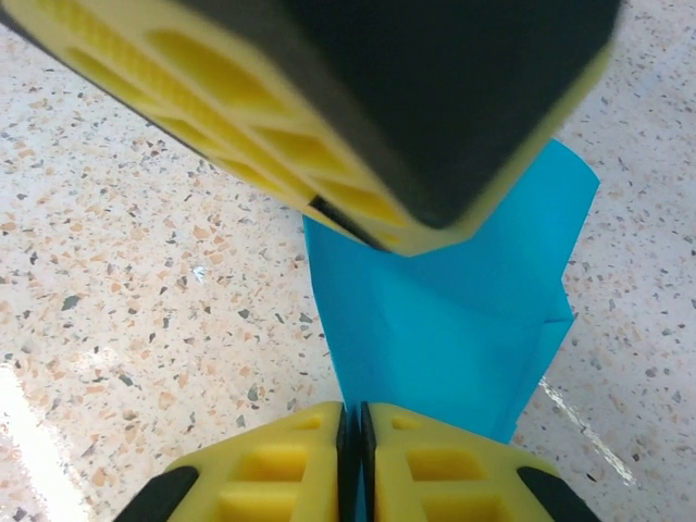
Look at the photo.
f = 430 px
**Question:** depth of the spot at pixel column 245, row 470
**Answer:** Roughly 6.8 cm

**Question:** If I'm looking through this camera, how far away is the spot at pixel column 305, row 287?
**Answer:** Roughly 13.1 cm

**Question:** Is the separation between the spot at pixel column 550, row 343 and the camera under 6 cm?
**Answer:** No

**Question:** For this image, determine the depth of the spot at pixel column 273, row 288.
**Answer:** Roughly 13.0 cm

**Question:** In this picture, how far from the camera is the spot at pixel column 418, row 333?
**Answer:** Roughly 12.7 cm

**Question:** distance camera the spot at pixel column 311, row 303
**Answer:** Roughly 12.9 cm

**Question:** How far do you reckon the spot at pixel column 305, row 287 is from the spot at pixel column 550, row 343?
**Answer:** Roughly 7.8 cm

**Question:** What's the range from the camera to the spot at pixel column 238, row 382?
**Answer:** Roughly 11.7 cm

